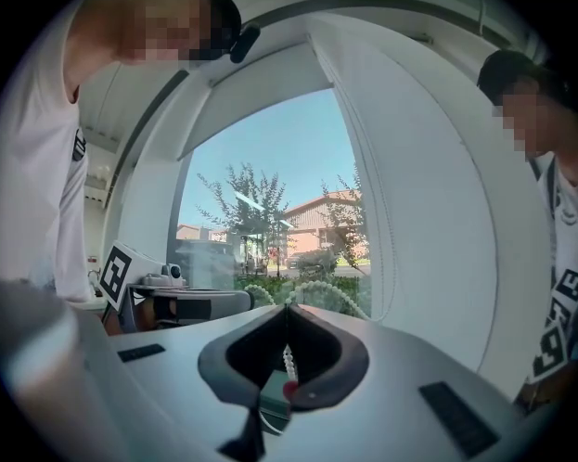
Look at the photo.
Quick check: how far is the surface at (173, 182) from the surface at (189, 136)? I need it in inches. 9.8
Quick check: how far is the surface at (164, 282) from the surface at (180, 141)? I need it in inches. 29.1
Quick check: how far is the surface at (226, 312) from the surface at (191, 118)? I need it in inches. 36.8
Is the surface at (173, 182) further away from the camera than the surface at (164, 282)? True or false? True
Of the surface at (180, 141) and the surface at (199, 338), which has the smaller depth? surface at (199, 338)
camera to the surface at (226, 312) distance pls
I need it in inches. 4.8
